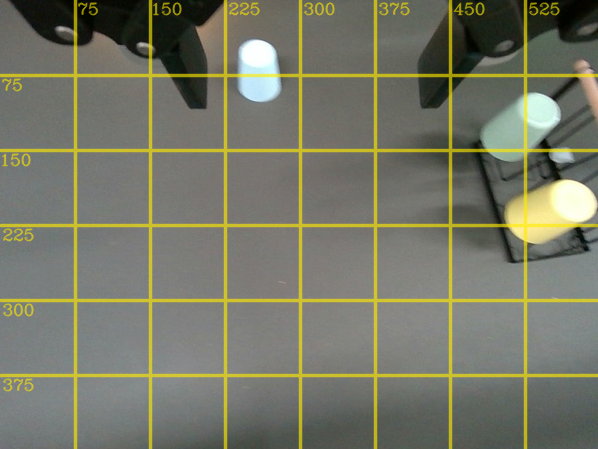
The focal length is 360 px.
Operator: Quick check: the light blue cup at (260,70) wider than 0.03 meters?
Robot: Yes.
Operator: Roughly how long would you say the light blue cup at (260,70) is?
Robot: ~0.105 meters.
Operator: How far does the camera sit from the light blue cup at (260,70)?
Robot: ~0.609 meters.
